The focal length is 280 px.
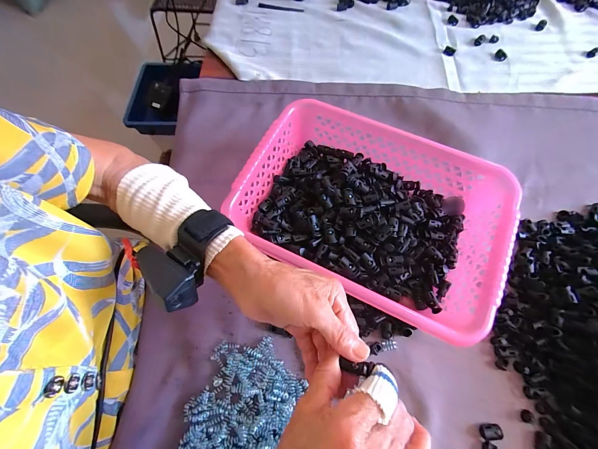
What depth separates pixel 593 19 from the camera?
539 mm

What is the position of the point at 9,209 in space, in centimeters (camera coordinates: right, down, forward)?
(-20.3, -1.1, 19.5)

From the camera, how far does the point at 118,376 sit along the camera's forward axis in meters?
0.29

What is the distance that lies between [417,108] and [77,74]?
1.97m

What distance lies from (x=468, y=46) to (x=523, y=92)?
0.449 ft

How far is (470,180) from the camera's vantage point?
359 mm

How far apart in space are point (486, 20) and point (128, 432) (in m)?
0.86

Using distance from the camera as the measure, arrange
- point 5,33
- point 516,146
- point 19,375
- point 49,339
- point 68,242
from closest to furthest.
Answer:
1. point 19,375
2. point 49,339
3. point 68,242
4. point 516,146
5. point 5,33

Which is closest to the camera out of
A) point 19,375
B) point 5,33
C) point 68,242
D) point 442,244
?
point 19,375

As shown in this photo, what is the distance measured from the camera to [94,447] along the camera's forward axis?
0.27m

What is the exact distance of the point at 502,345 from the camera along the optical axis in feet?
1.07

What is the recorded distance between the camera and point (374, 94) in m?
0.47

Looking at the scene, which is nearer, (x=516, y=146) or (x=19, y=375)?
(x=19, y=375)

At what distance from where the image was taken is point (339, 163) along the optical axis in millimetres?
404

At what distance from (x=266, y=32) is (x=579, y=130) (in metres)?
0.56

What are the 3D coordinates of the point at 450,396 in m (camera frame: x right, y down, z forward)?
(0.171, 0.195, 0.314)

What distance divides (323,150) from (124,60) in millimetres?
1783

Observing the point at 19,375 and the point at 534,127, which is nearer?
the point at 19,375

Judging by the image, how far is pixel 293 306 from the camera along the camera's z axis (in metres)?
0.22

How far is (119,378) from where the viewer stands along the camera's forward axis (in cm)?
29.3

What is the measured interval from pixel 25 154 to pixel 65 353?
16.0cm

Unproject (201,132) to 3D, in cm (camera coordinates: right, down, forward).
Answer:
(-16.1, -15.2, 45.8)
